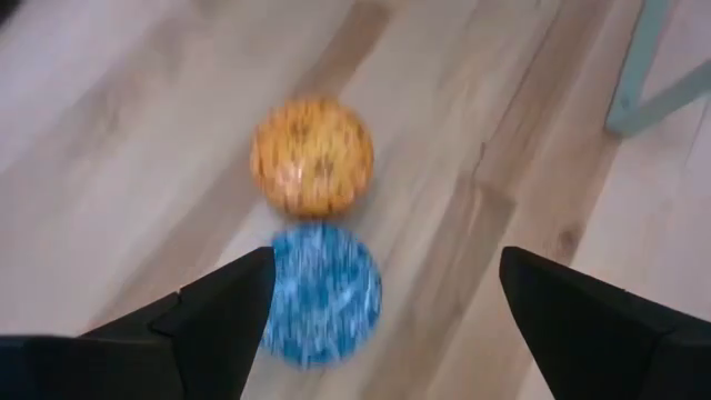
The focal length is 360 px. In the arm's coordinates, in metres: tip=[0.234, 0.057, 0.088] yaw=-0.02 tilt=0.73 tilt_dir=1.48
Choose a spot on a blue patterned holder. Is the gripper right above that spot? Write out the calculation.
Blue patterned holder: at (324, 312)
Spot straight below the gripper: (378, 286)
Error right in the image ≈ -0.021 m
Error up in the image ≈ -0.010 m
Image right, in the arm's axes = (cos(yaw), sin(yaw)) = (cos(-0.02), sin(-0.02)) = (1.000, -0.020)
Image up, in the arm's axes = (-sin(yaw), cos(yaw)) = (0.020, 1.000)
Move = error right × image right + error up × image up = -0.021 × (1.000, -0.020) + (-0.010) × (0.020, 1.000) = (-0.021, -0.010) m
Goal = tip + move = (0.234, 0.057) + (-0.021, -0.010) = (0.213, 0.047) m
Distance to move = √((-0.021)² + (-0.010)²) = 0.023 m
Lined up (within 0.02 m)? 0.023 ≥ 0.02, so no
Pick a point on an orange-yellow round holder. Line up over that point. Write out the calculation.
Orange-yellow round holder: at (312, 146)
Spot straight below the gripper: (378, 286)
Error right in the image ≈ -0.028 m
Error up in the image ≈ 0.059 m
Image right, in the arm's axes = (cos(yaw), sin(yaw)) = (cos(-0.02), sin(-0.02)) = (1.000, -0.020)
Image up, in the arm's axes = (-sin(yaw), cos(yaw)) = (0.020, 1.000)
Move = error right × image right + error up × image up = -0.028 × (1.000, -0.020) + 0.059 × (0.020, 1.000) = (-0.027, 0.060) m
Goal = tip + move = (0.234, 0.057) + (-0.027, 0.060) = (0.207, 0.117) m
Distance to move = √((-0.027)² + 0.060²) = 0.066 m
Lined up before moving (within 0.02 m)? 0.066 ≥ 0.02, so no
